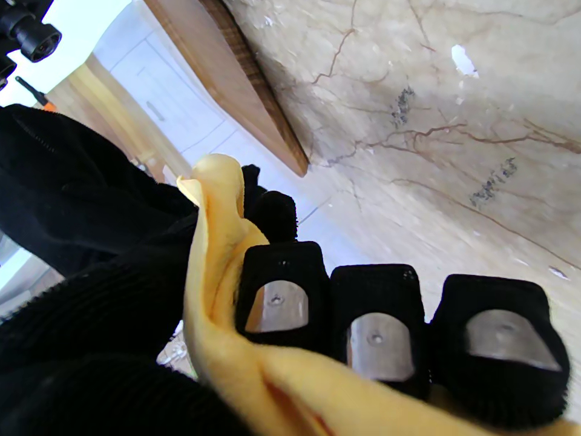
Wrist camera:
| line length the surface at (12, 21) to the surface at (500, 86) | 7 inches |
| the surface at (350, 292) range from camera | 3 inches |
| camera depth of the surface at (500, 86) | 4 inches |
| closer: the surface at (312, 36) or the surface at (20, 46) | the surface at (20, 46) |
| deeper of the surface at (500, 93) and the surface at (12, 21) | the surface at (12, 21) |
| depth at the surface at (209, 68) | 20 inches |
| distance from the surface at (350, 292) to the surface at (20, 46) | 7 inches |
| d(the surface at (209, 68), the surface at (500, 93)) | 18 inches |
